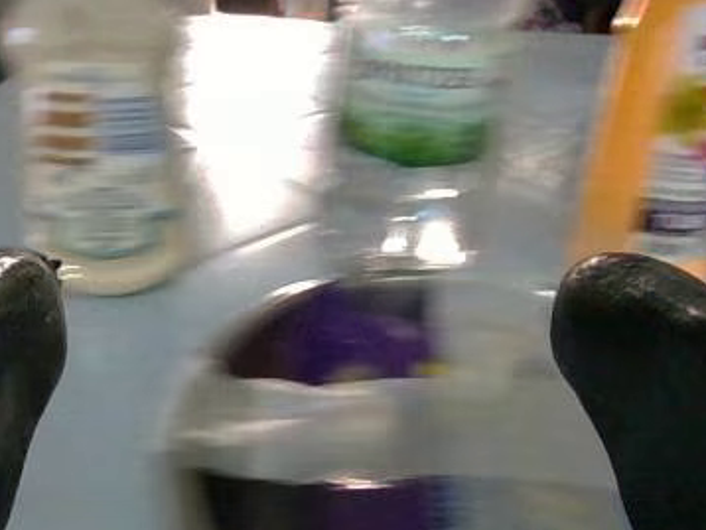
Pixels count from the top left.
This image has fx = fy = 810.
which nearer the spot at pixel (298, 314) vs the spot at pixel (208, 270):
the spot at pixel (298, 314)
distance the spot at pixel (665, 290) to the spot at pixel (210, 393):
13.6 cm
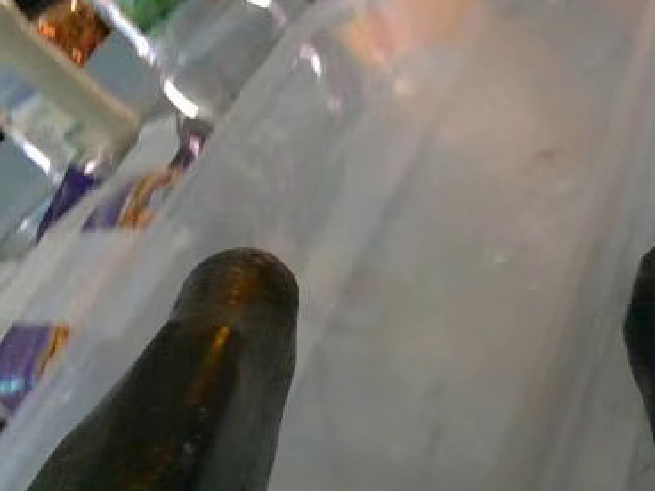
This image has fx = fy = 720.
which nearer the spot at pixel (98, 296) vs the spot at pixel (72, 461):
the spot at pixel (72, 461)
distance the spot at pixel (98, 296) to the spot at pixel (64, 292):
2.1 cm
